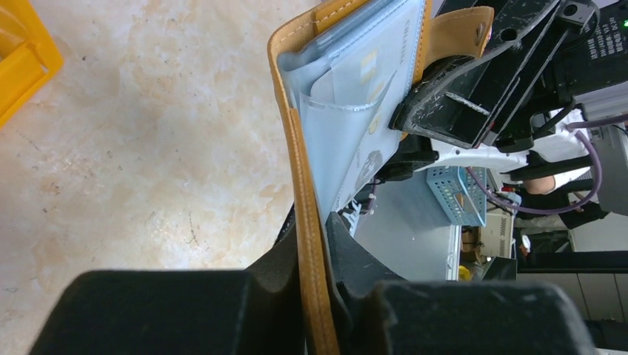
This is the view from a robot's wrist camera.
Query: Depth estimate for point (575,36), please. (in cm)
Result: 22.2cm
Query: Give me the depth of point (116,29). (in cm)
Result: 29.0cm
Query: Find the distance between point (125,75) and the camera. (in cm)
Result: 28.9cm
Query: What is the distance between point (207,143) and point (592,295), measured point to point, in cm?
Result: 464.9cm
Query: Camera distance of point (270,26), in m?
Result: 0.460m
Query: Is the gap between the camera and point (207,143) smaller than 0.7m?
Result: Yes
